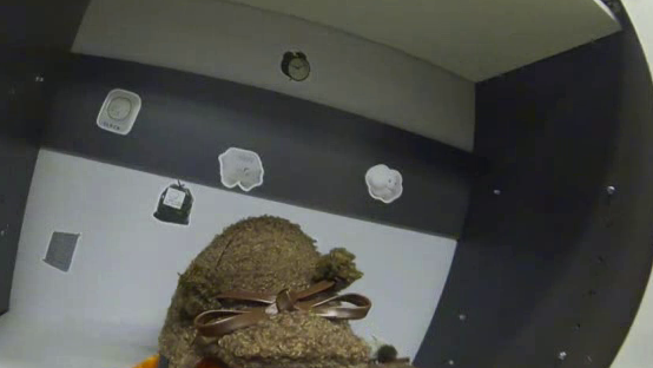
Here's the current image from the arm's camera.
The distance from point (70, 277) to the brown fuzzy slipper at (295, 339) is 308 mm.
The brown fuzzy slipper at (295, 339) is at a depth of 128 mm.
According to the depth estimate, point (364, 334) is 420 mm from the camera.
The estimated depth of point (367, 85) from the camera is 413 mm.
